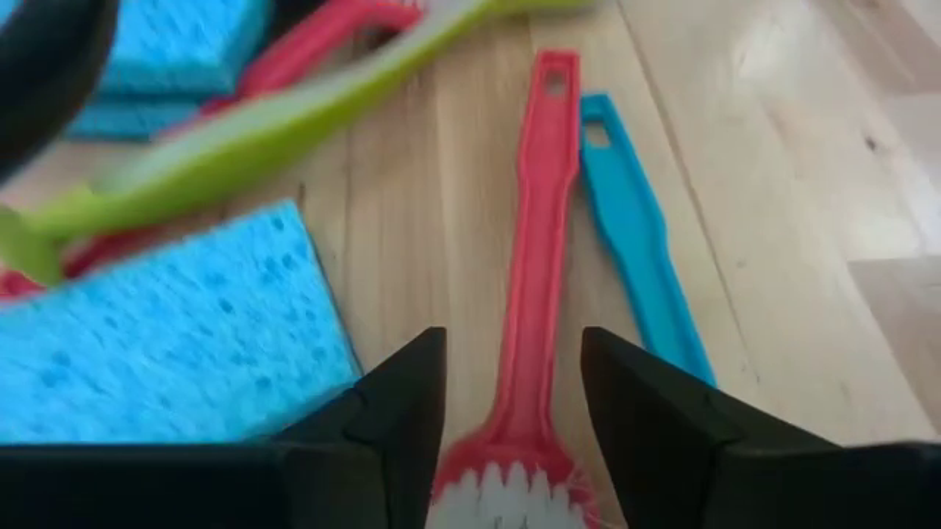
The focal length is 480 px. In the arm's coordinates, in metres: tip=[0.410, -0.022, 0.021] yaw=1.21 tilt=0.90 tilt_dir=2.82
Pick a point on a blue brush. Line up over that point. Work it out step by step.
Blue brush: pixel (634, 241)
Going straight down, the gripper lands at: (516, 381)
Gap right in the image ≈ 0.041 m
Gap up in the image ≈ 0.047 m
Image right, in the arm's axes = (cos(yaw), sin(yaw)) = (cos(1.21), sin(1.21)) = (0.353, 0.936)
Image up, in the arm's axes = (-sin(yaw), cos(yaw)) = (-0.936, 0.353)
Move = gap right * image right + gap up * image up = 0.041 * (0.353, 0.936) + 0.047 * (-0.936, 0.353) = (-0.030, 0.055) m
New position = tip + move = (0.410, -0.022) + (-0.030, 0.055) = (0.380, 0.033) m
Distance to move = sqrt((-0.030)^2 + 0.055^2) = 0.063 m
Already lined up (within 0.02 m)? 0.063 >= 0.02, so no
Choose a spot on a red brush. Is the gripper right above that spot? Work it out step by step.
Red brush: pixel (532, 252)
Going straight down, the gripper lands at: (516, 381)
Gap right in the image ≈ 0.008 m
Gap up in the image ≈ 0.039 m
Image right, in the arm's axes = (cos(yaw), sin(yaw)) = (cos(1.21), sin(1.21)) = (0.353, 0.936)
Image up, in the arm's axes = (-sin(yaw), cos(yaw)) = (-0.936, 0.353)
Move = gap right * image right + gap up * image up = 0.008 * (0.353, 0.936) + 0.039 * (-0.936, 0.353) = (-0.034, 0.021) m
New position = tip + move = (0.410, -0.022) + (-0.034, 0.021) = (0.376, -0.001) m
Distance to move = sqrt((-0.034)^2 + 0.021^2) = 0.040 m
Lined up (within 0.02 m)? 0.040 >= 0.02, so no
